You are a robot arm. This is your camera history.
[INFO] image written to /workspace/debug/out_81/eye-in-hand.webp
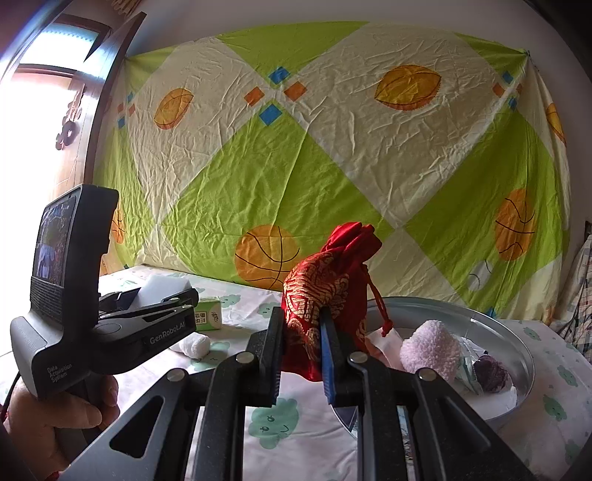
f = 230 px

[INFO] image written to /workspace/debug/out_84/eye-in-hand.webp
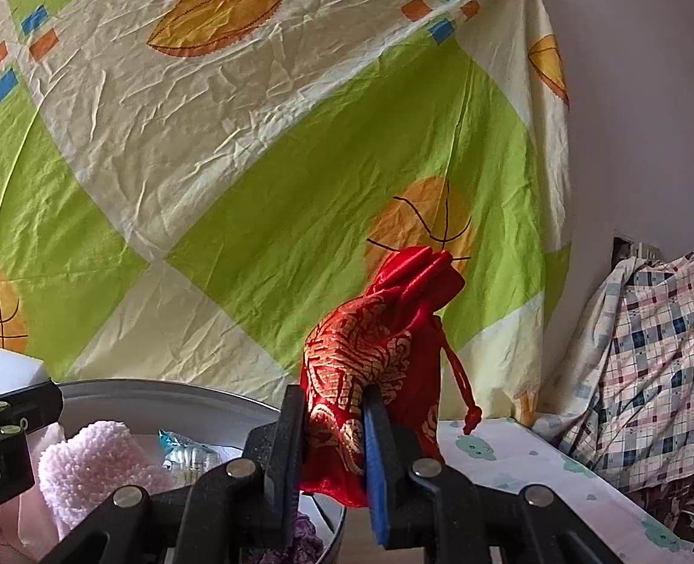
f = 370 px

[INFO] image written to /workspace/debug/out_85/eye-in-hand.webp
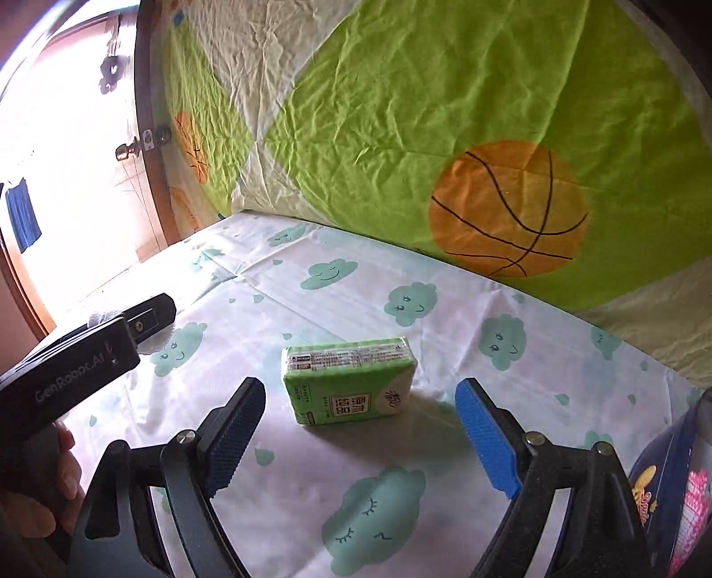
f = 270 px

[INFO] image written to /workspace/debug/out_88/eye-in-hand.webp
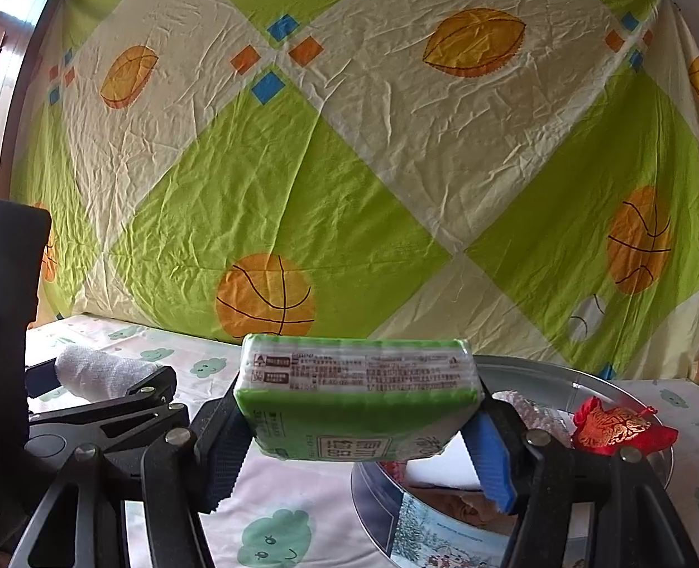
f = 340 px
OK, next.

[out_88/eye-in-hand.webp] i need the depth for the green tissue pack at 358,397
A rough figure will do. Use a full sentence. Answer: The depth at the green tissue pack at 358,397 is 9 centimetres.
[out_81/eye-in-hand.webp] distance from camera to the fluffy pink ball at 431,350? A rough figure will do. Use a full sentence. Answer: The estimated depth of the fluffy pink ball at 431,350 from the camera is 18 centimetres.
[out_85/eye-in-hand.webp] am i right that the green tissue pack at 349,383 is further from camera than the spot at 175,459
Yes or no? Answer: yes
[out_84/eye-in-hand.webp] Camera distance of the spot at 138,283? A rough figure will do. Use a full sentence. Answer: Along the camera's viewing axis, the spot at 138,283 is 36 centimetres out.
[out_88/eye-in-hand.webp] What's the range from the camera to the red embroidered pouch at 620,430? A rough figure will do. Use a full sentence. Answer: The distance from the camera to the red embroidered pouch at 620,430 is 17 centimetres.
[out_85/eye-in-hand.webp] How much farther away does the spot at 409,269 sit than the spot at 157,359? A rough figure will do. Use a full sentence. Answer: Along the optical axis, the spot at 409,269 lies beyond the spot at 157,359 by 10 centimetres.
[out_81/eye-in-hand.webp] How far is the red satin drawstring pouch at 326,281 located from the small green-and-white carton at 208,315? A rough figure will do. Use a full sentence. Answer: A string stretched from the red satin drawstring pouch at 326,281 to the small green-and-white carton at 208,315 would measure 26 centimetres.
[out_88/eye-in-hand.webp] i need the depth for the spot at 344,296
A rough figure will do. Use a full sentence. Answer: From the lens, the spot at 344,296 is about 45 centimetres away.
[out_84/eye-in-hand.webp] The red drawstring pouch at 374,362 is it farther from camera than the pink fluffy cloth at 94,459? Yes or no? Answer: no
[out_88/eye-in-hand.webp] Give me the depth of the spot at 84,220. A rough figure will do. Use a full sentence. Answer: The spot at 84,220 lies at roughly 49 centimetres from the camera.
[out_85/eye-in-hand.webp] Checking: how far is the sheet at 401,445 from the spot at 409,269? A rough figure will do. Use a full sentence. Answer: Going straight from the sheet at 401,445 to the spot at 409,269 covers 19 centimetres.
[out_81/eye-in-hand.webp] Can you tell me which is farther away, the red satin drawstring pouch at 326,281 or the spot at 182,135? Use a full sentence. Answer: Between the spot at 182,135 and the red satin drawstring pouch at 326,281, the one that lies farther from the camera is the spot at 182,135.
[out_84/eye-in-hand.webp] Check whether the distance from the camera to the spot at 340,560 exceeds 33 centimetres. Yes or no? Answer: no
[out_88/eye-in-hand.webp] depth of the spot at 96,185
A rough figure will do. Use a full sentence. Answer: The spot at 96,185 has a depth from the camera of 47 centimetres.
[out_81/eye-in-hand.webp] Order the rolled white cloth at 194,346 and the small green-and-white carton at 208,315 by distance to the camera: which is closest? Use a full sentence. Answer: Of the rolled white cloth at 194,346 and the small green-and-white carton at 208,315, the one in front from the camera's view is the rolled white cloth.
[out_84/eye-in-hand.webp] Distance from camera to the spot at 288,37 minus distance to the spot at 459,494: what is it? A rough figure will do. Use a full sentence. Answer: From the viewpoint, the spot at 288,37 is farther than the spot at 459,494 by approximately 29 centimetres.
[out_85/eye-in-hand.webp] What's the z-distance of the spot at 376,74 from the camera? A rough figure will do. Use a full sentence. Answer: As far as I can tell, the spot at 376,74 is 18 centimetres from the camera.
